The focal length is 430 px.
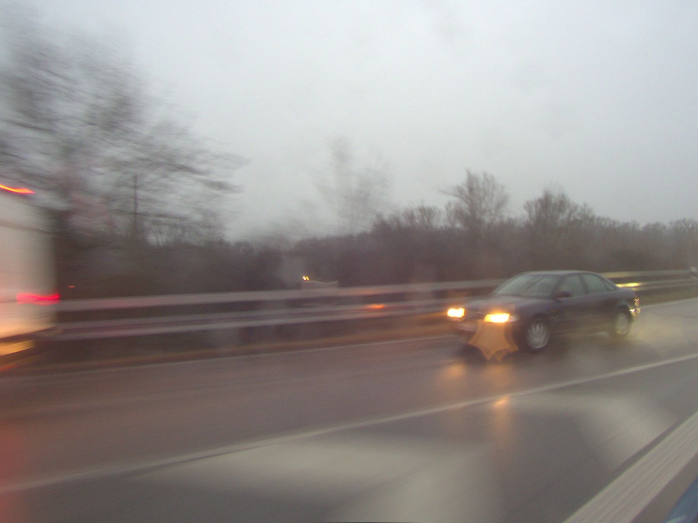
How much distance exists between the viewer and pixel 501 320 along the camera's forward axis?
24.8 feet

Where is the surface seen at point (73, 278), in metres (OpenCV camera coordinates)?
(-8.24, 0.48, 13.38)

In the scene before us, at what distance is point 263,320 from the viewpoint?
947 centimetres

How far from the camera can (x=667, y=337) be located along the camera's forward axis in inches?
323

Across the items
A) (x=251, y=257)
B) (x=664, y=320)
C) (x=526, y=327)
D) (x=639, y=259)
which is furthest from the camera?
(x=639, y=259)

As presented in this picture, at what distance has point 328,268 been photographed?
14.5 m

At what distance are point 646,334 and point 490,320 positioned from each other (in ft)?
11.7

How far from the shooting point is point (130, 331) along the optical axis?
8.74 metres

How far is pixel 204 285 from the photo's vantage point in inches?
504

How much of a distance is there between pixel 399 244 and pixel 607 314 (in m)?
9.75

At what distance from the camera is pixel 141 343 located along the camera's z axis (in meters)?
12.2

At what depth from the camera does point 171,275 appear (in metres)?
13.2

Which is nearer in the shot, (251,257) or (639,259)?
(251,257)

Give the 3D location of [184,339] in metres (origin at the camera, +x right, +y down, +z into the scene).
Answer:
(-4.57, 2.09, 12.31)

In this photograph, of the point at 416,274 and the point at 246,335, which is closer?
the point at 246,335

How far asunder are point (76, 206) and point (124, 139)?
17709mm

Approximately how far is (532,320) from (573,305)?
1041mm

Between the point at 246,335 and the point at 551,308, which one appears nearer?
the point at 551,308

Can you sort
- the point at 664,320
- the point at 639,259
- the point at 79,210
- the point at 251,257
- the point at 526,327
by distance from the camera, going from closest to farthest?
the point at 526,327 → the point at 664,320 → the point at 251,257 → the point at 79,210 → the point at 639,259

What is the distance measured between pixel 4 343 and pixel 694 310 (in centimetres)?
1636

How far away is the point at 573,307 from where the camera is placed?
25.6 feet

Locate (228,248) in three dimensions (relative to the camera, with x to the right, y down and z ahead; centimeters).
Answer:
(-365, -40, 1341)

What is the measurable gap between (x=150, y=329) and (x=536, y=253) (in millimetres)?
17326
